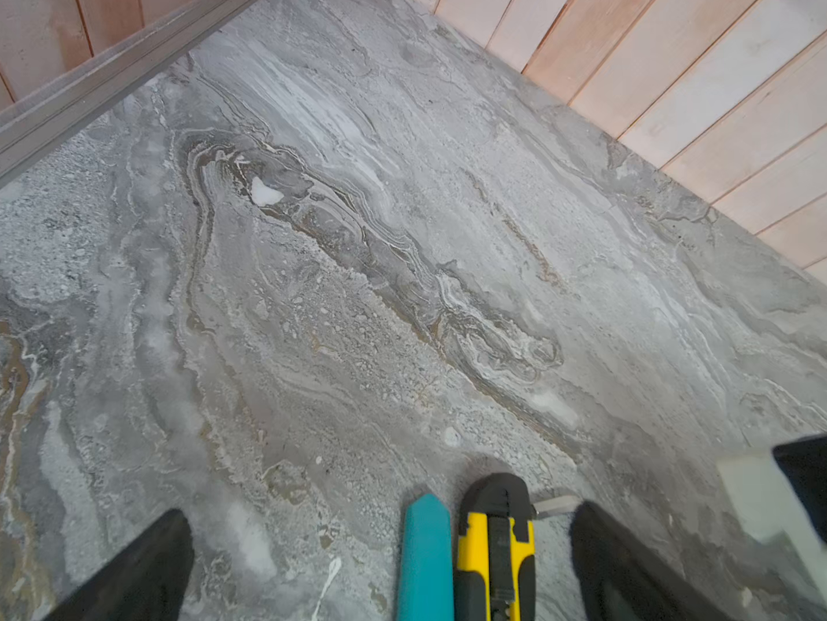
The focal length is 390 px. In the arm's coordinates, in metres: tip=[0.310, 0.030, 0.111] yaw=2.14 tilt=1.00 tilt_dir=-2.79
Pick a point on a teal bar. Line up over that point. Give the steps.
Teal bar: pixel (423, 620)
Going straight down, the gripper lands at: (304, 532)
Offset right in the picture ~ 0.054 m
Offset up in the picture ~ -0.032 m
Picture right, in the arm's axes = (cos(yaw), sin(yaw)) = (cos(2.14), sin(2.14)) = (-0.539, 0.842)
Picture up, in the arm's axes = (-sin(yaw), cos(yaw)) = (-0.842, -0.539)
Move = offset right * picture right + offset up * picture up = 0.054 * (-0.539, 0.842) + (-0.032) * (-0.842, -0.539) = (-0.002, 0.063) m
Goal = tip + move = (0.310, 0.030) + (-0.002, 0.063) = (0.308, 0.093) m
Length of the move = sqrt((-0.002)**2 + 0.063**2) = 0.063 m
Already lined up (within 0.02 m)? 0.063 >= 0.02, so no
